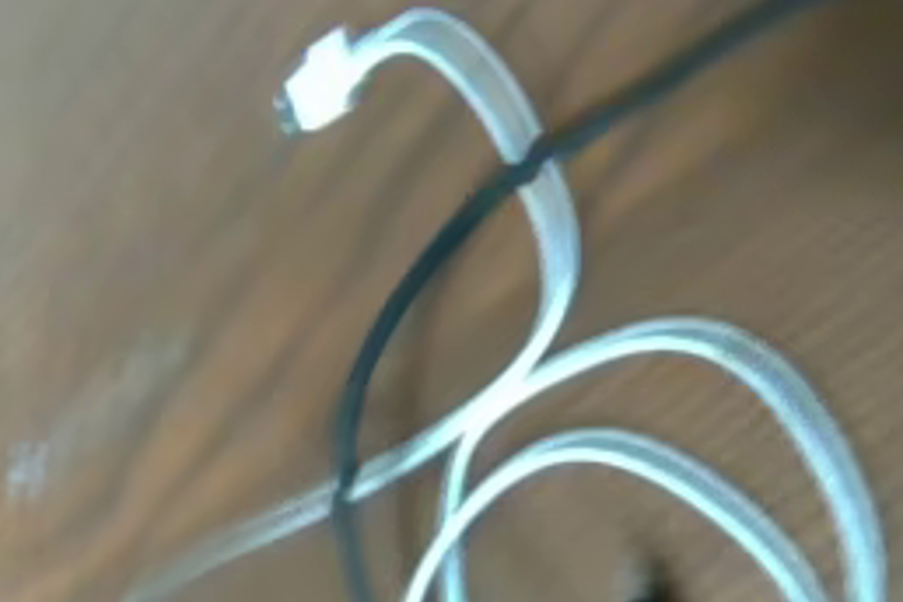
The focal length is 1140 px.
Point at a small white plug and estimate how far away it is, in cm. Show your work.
Pixel: (313, 99)
Edge pixels: (295, 131), (353, 39)
Apparent size = √((353 - 295)² + (131 - 39)²) = 109 px
Physical size ≈ 2.7 cm
Distance = focal length · physical size / apparent size = 1140 · 2.7 / 109 = 28.2 cm
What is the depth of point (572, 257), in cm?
24.5
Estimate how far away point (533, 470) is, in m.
0.248
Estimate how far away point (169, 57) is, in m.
0.313
